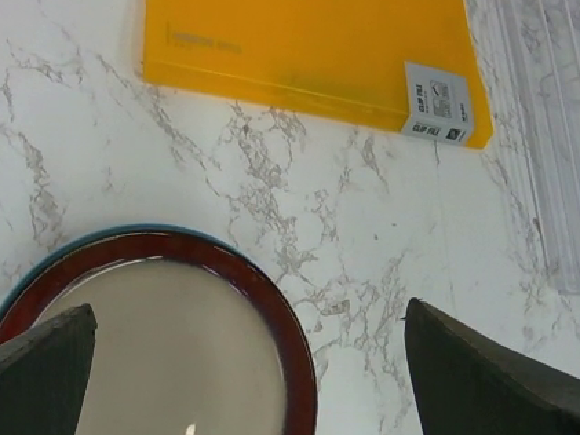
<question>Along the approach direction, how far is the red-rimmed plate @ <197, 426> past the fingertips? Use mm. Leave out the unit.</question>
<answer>52</answer>
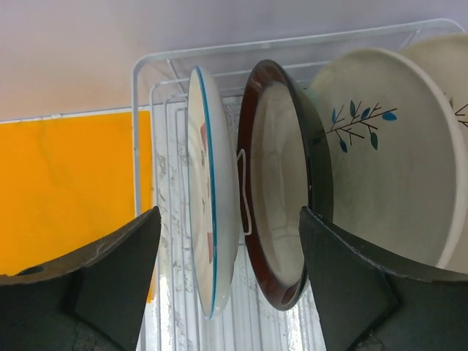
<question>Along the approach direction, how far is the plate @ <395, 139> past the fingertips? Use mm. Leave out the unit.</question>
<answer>63</answer>
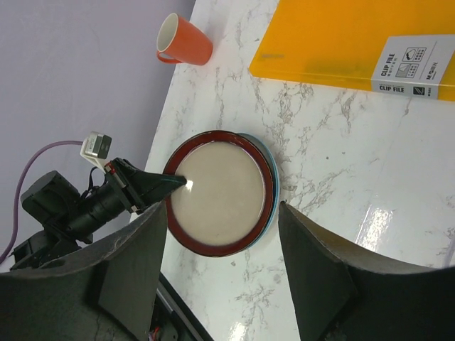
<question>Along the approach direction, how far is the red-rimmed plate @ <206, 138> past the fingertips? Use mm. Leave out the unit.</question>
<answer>278</answer>
